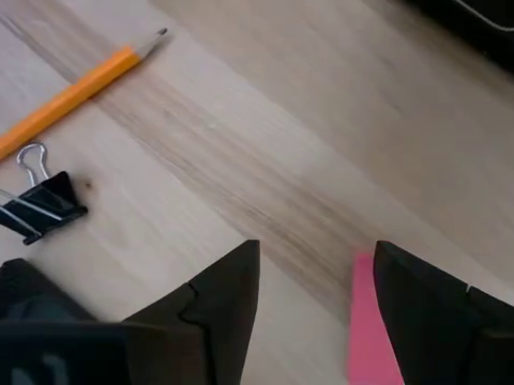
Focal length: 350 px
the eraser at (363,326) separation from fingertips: 3.5 centimeters
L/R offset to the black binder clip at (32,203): 11.7 centimeters to the left
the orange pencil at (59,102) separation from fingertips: 12.7 centimeters
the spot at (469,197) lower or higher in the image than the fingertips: higher
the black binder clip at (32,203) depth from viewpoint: 14.4 centimeters
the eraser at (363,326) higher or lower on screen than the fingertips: lower
